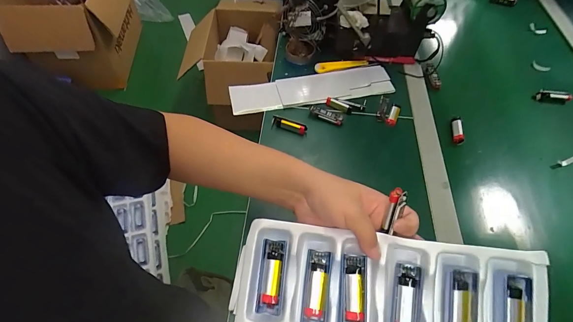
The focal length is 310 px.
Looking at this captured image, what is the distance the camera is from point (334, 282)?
1.126 feet

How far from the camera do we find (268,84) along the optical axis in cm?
67.0

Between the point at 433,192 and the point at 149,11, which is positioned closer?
the point at 433,192

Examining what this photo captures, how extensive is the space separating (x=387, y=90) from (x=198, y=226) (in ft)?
3.20

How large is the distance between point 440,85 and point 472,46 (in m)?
0.48

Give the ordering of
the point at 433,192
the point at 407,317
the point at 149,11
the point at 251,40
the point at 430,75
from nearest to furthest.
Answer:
the point at 407,317 < the point at 433,192 < the point at 430,75 < the point at 251,40 < the point at 149,11

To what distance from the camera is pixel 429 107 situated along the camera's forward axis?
68.7cm

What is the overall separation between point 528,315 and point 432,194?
259 millimetres

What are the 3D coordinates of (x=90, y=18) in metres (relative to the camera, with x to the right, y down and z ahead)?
(-0.944, -0.688, 1.500)

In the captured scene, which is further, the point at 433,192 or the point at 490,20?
the point at 490,20

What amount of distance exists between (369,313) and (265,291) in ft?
0.38

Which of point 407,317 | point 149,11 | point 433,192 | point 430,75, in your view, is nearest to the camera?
point 407,317

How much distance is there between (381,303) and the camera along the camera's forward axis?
1.095 ft

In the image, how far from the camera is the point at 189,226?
1311mm

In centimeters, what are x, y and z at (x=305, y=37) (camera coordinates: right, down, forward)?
(4.6, -29.4, 74.0)

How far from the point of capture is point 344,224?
342 mm

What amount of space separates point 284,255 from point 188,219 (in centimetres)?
106.4

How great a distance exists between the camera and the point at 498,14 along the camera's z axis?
99.8 centimetres

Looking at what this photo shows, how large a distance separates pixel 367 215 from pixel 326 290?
9.4 centimetres

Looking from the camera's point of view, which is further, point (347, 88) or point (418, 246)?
point (347, 88)

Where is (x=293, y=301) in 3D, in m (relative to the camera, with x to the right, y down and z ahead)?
(0.007, 0.153, 0.339)

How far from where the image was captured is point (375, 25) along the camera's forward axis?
67.6 centimetres

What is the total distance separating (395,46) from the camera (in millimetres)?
717
